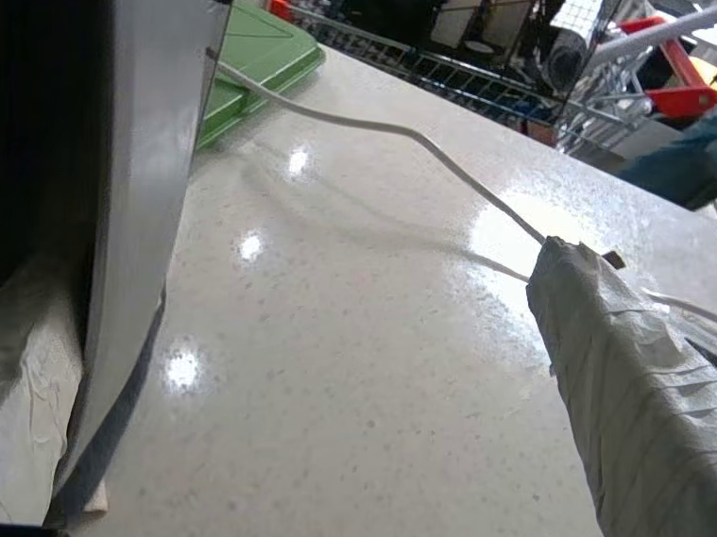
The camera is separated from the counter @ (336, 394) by 32.8 centimeters.
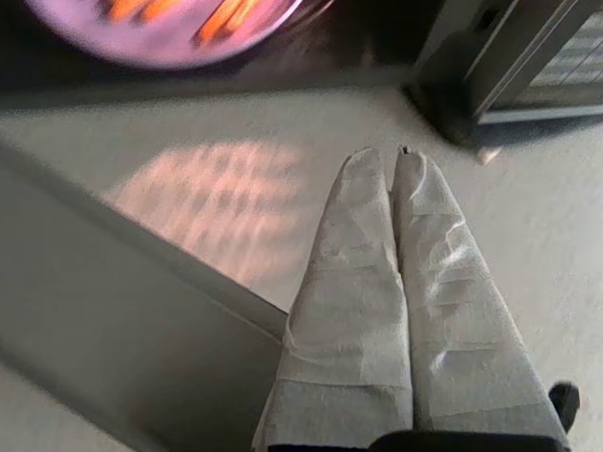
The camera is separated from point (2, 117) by 40.1 centimeters.
